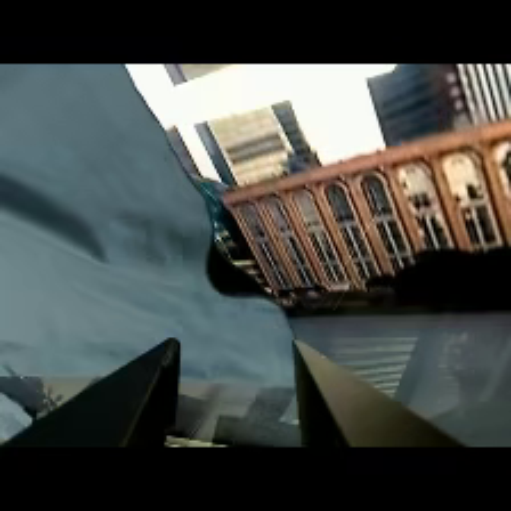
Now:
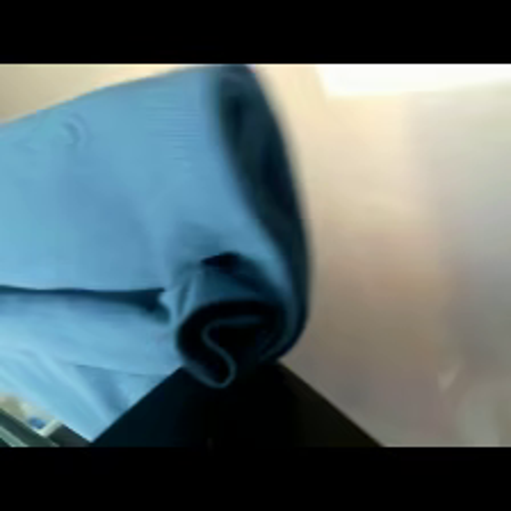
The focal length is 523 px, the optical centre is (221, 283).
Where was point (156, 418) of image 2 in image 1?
on the gripper
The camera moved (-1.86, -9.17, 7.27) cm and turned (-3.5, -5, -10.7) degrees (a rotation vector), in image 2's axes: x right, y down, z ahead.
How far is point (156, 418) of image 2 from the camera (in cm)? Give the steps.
Match in image 1: it moves with the camera, so can't triangulate
Depth ≈ 10.9 cm
